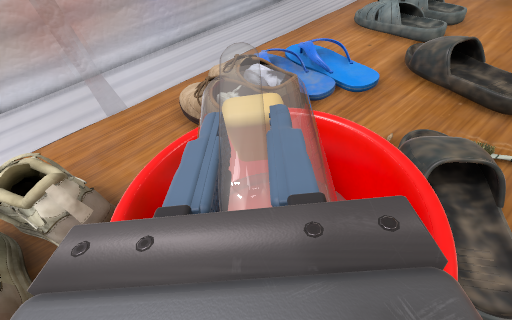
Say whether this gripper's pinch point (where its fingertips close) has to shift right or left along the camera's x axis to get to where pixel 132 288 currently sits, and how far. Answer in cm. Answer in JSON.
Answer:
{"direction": "left", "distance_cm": 2.3}

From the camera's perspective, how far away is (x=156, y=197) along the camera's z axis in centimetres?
26.9

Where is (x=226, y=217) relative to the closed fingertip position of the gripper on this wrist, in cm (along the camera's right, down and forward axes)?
(-0.4, 3.5, -8.5)

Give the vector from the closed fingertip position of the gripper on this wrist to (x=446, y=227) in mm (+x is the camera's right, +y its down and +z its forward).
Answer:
(144, 68, 30)

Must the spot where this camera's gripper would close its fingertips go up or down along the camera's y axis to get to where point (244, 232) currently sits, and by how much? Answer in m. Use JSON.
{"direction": "down", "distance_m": 0.037}

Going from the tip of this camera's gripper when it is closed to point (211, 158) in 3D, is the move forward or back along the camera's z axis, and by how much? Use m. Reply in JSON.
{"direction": "back", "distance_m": 0.044}

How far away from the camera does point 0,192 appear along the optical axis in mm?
282

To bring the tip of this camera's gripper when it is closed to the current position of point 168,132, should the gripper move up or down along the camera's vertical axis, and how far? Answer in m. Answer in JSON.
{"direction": "up", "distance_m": 0.036}

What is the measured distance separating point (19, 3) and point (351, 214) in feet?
2.739

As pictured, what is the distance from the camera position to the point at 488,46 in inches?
22.30

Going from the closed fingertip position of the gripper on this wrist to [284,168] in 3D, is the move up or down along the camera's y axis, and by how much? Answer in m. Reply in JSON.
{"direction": "down", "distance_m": 0.022}

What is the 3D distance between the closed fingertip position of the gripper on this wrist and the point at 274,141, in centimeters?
4.3

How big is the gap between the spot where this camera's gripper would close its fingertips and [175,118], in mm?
421

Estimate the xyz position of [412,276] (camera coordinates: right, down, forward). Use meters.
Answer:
(0.031, 0.023, 0.049)

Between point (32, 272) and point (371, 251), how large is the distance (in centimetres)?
44.3

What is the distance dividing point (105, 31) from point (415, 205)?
0.826m

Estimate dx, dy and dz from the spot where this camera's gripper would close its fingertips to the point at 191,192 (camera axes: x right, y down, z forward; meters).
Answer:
(-0.019, 0.031, -0.061)

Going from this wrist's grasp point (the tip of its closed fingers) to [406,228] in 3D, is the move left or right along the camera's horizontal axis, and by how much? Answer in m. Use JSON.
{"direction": "right", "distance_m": 0.039}

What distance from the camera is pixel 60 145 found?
0.519 m

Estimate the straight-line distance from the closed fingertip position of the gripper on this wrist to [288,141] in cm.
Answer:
4.8
